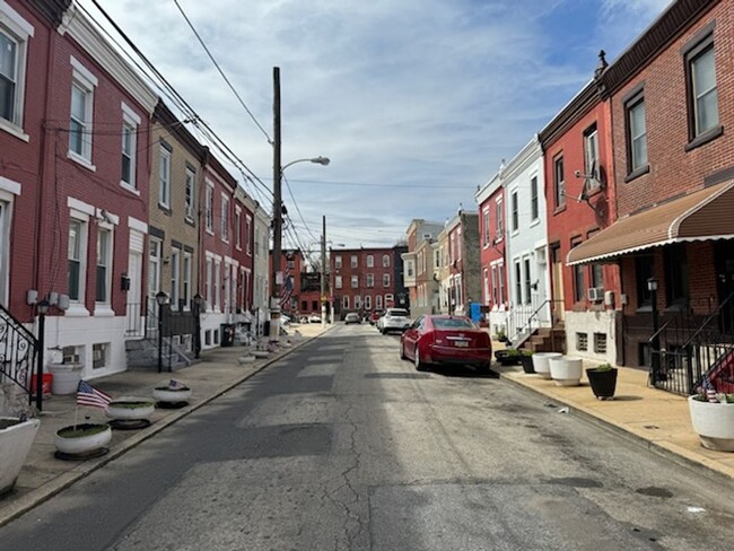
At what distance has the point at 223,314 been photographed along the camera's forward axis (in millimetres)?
26469

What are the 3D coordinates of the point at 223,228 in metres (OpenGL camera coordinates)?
(-6.47, 2.11, -26.86)

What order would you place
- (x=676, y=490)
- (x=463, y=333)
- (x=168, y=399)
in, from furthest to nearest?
(x=463, y=333) > (x=168, y=399) > (x=676, y=490)

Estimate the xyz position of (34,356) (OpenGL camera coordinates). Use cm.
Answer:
(-540, -131, -971)

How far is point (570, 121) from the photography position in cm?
1812

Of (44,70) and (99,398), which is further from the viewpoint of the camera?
(44,70)

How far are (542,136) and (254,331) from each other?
1814cm

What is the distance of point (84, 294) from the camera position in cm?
1327

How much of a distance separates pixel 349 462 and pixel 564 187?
49.1ft

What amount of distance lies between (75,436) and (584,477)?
552 centimetres

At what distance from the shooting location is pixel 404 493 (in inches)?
212

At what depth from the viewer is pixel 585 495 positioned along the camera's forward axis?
5418 mm

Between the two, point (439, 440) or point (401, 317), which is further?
point (401, 317)

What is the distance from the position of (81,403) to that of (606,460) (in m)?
6.05

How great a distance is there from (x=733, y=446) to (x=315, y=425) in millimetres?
5140

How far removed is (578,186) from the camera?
17.8 metres

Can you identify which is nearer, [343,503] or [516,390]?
[343,503]

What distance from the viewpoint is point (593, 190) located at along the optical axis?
1628cm

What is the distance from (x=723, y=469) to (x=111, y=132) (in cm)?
1415

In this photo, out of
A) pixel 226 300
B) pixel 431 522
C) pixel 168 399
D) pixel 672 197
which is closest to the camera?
pixel 431 522

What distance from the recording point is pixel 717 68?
1089 cm

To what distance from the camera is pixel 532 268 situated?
75.0 feet

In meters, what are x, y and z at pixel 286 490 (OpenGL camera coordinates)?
(-0.75, -1.99, -5.52)
